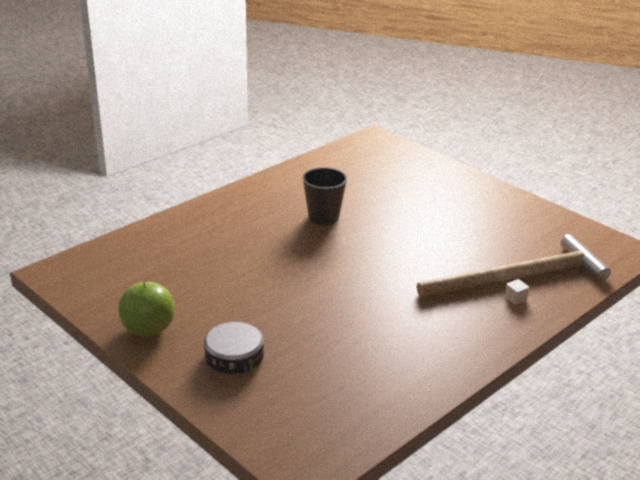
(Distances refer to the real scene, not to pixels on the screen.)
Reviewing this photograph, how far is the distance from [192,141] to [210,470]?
64.31 inches

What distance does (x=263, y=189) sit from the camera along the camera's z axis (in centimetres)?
177.6

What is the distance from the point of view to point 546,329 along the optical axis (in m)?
1.417

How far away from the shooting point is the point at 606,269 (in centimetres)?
152.1

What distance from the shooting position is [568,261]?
5.069ft

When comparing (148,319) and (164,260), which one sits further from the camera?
(164,260)

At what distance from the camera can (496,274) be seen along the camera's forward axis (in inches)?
59.26

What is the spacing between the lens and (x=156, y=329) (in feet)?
4.442

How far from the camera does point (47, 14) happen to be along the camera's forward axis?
465.9 centimetres

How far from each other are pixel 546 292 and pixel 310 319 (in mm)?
389

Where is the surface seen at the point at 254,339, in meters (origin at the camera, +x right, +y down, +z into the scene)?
(-0.093, 0.142, 1.325)

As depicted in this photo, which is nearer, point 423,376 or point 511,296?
point 423,376

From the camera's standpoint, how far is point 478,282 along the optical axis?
1.496 metres

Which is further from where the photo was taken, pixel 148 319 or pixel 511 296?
pixel 511 296

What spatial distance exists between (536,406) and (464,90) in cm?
197.1

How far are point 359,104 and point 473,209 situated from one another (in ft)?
6.950

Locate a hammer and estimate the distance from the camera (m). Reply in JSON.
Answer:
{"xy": [520, 270], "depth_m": 1.518}

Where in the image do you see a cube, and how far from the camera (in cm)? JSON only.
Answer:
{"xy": [516, 291], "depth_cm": 146.0}

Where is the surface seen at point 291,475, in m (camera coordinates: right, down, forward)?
(-0.035, 0.292, 1.152)
